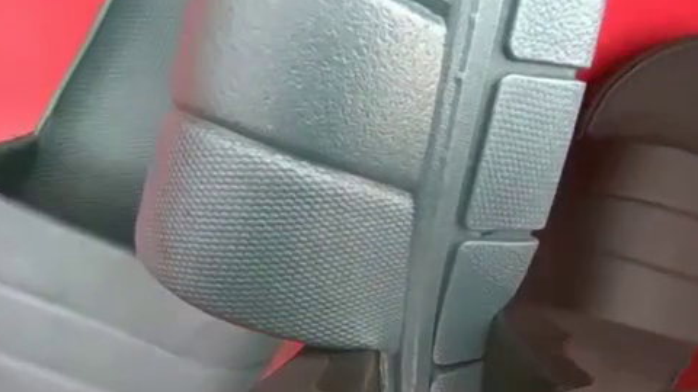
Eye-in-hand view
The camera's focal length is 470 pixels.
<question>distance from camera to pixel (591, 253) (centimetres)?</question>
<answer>16.2 centimetres</answer>
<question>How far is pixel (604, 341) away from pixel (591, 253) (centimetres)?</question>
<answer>3.8 centimetres</answer>
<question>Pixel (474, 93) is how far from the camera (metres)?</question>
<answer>0.074 metres</answer>
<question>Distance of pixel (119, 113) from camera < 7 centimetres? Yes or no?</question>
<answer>no</answer>
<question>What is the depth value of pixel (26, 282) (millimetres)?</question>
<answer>135 millimetres</answer>
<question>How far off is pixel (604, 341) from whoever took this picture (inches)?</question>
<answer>6.7 inches</answer>
